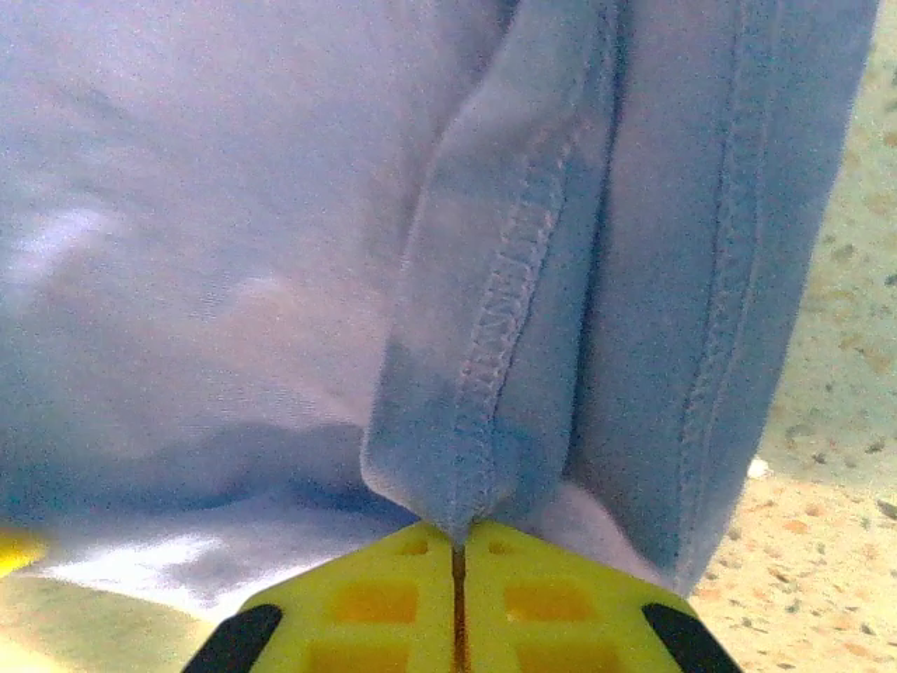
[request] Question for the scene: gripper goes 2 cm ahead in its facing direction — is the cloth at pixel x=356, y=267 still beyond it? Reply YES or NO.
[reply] YES.
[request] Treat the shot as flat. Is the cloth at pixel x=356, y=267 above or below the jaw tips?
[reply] Above.
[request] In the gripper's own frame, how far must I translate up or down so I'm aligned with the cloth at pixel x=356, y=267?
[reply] 3.7 cm up.
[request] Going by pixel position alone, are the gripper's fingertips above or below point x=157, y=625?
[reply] Above.
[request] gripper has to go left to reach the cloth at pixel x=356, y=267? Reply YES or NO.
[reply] YES.
